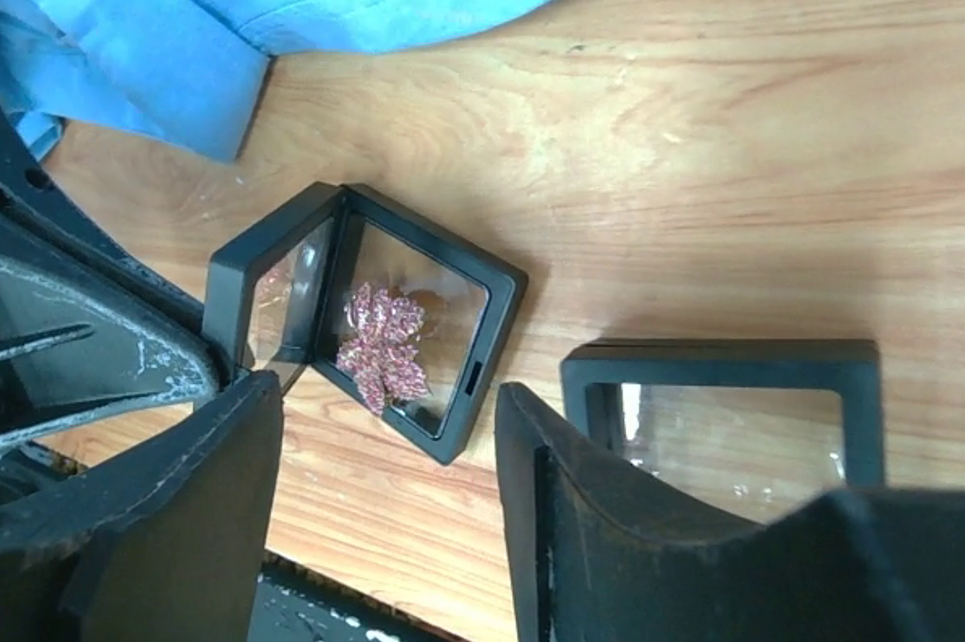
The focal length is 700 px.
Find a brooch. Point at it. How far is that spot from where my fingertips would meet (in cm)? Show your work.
Where the fingertips would meet: at (385, 388), depth ~ 14.9 cm
Brooch: at (385, 344), depth ~ 22.5 cm
Forward = object depth - fingertip depth = 22.5 - 14.9 = 7.6 cm
Right of the fingertips ~ -0.3 cm
Down from the fingertips ~ -0.5 cm
Distance = sqrt(forward**2 + right**2 + down**2) = sqrt(7.6**2 + (-0.3)**2 + (-0.5)**2) = 7.6 cm
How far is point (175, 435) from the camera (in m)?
0.105
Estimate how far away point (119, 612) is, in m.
0.069
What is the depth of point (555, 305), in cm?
20.0
